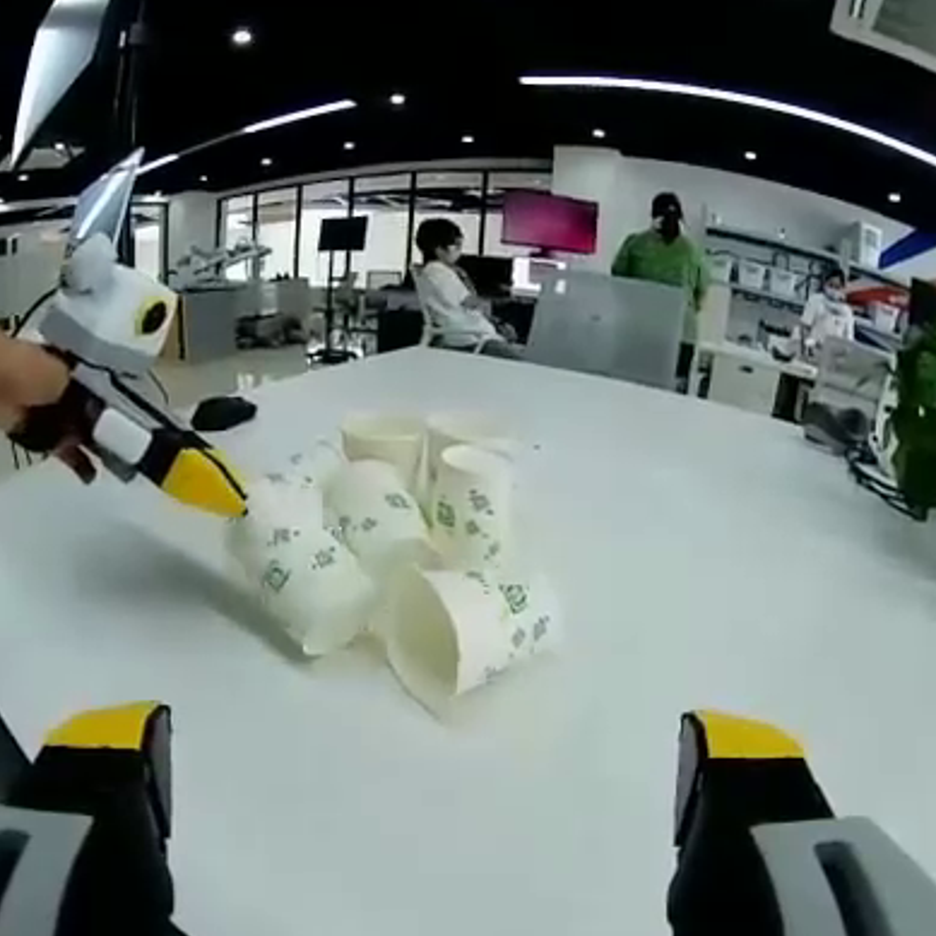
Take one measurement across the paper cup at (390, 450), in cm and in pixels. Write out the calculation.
Physical span: about 6.0 cm
Endpoints: (345, 446), (421, 454)
Span in pixels = sqrt((421 - 345)^2 + (454 - 446)^2) = 76 px
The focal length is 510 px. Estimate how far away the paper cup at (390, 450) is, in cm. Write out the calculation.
Depth = focal length * physical span / span in pixels = 510 * 6.0 / 76 = 40.3 cm
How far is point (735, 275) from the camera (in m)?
3.94
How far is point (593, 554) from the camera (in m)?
0.40
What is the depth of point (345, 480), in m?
0.36
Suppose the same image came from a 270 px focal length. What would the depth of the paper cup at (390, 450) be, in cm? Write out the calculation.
Depth = focal length * physical span / span in pixels = 270 * 6.0 / 76 = 21.3 cm
